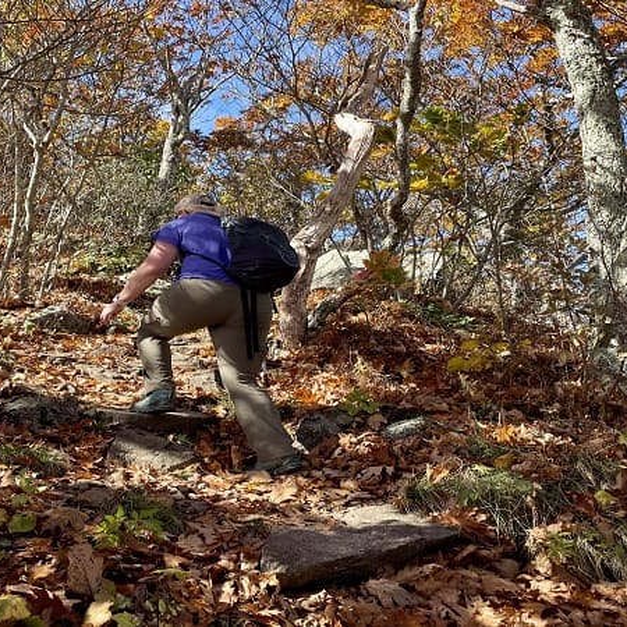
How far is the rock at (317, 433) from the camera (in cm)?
517.2
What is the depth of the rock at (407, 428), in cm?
507.4
